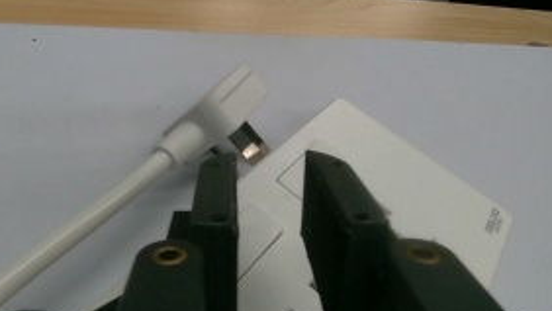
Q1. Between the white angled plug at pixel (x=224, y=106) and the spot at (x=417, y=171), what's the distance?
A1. 3.2 inches.

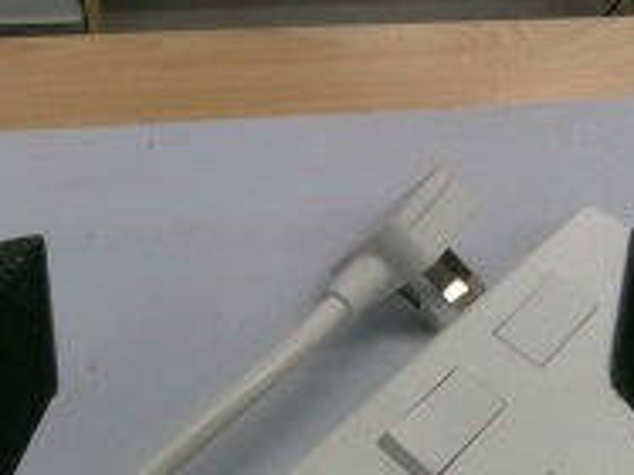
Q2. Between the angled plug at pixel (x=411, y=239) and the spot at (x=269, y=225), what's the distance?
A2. 2.4 inches.

